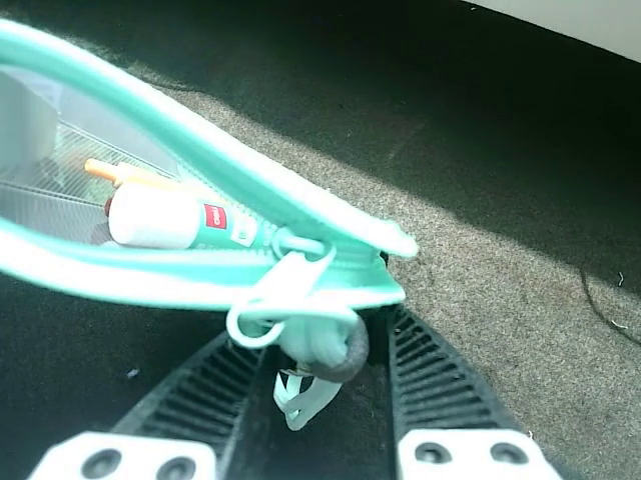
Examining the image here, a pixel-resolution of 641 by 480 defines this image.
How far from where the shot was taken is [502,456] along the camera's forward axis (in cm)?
7.7

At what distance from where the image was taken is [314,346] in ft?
0.35

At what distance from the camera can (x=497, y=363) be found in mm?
257

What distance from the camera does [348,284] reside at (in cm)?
11.8

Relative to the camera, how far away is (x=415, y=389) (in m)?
0.09

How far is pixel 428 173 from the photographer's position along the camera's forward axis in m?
0.30

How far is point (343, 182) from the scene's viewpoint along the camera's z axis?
303mm

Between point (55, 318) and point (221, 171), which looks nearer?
point (221, 171)

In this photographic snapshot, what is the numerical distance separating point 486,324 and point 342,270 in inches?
6.92

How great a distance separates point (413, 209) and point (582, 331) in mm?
121

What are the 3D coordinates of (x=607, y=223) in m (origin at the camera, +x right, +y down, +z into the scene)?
(0.171, -0.011, 0.281)

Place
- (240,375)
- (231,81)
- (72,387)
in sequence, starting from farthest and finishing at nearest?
(231,81) > (72,387) > (240,375)

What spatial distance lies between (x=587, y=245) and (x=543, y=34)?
16.6 centimetres

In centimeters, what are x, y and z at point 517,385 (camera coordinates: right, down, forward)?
(10.3, 8.1, 25.2)

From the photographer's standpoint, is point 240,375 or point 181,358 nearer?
point 240,375

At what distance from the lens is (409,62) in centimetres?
33.4

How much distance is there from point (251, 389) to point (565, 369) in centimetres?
22.0
